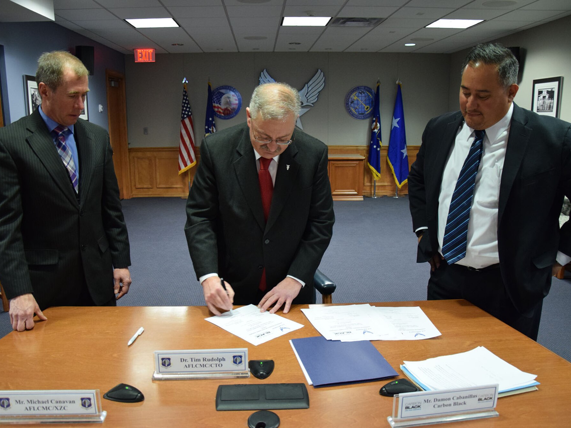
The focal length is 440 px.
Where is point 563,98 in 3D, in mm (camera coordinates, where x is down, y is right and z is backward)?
(-1496, 3581, -5792)

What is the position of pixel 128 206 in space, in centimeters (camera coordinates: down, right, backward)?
(-12, -278, -772)

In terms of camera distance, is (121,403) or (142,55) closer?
(121,403)

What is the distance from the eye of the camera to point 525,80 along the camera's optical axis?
6.55 meters

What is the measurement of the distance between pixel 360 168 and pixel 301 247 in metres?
6.90

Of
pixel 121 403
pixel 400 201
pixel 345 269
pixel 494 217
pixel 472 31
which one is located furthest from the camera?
pixel 400 201

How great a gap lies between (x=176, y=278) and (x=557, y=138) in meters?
3.43

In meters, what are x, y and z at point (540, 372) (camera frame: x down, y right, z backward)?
(0.41, 0.67, -1.18)

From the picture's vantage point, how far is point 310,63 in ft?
28.2

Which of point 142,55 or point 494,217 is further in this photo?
point 142,55

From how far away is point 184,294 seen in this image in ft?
12.4

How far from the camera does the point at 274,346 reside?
1.29 m

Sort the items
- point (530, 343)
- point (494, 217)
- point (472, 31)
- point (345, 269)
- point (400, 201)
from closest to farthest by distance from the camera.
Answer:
point (530, 343) → point (494, 217) → point (345, 269) → point (472, 31) → point (400, 201)

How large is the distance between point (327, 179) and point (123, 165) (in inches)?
295

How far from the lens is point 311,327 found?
1.42 meters

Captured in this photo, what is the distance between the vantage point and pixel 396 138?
8688 millimetres

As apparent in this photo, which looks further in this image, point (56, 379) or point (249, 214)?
point (249, 214)

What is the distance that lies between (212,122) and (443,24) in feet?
14.1

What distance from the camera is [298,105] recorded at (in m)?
1.45

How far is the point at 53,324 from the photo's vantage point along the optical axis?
1.43 metres

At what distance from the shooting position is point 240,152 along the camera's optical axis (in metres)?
1.62

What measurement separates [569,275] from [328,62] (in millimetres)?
5844

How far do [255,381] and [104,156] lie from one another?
113 centimetres
